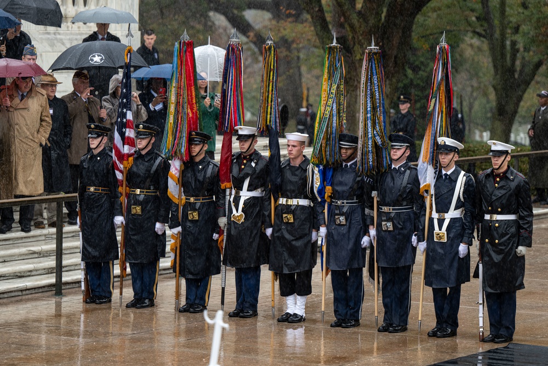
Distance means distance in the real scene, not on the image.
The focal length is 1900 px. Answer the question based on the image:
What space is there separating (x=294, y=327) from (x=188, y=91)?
3363 mm

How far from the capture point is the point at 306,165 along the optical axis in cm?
1917

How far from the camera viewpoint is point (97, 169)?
21047 millimetres

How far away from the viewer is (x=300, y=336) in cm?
1772

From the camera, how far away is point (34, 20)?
1025 inches

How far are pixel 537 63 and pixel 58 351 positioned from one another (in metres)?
35.2

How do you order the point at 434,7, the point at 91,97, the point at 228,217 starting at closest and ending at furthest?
the point at 228,217, the point at 91,97, the point at 434,7

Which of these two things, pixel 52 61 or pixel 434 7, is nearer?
pixel 52 61

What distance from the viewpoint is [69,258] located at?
23.3 meters

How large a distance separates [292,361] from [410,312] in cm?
473

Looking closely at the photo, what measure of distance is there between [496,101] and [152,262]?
106 ft

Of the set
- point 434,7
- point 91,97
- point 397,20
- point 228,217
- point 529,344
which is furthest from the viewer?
point 434,7

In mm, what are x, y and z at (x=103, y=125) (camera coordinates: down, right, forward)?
(-630, -1886, 21000)

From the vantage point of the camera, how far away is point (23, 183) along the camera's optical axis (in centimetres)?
2423

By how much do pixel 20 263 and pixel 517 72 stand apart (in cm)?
3983

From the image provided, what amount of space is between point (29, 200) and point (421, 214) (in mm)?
5238

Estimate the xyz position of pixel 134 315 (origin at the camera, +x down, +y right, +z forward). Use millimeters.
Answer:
(1374, -1445, 19703)

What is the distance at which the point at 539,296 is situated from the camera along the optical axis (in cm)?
2181

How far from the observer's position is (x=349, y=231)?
61.5ft

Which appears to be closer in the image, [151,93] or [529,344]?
[529,344]

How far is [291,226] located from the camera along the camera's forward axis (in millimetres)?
19156

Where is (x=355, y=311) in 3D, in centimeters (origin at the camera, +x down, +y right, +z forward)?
(127, 81, 1873)
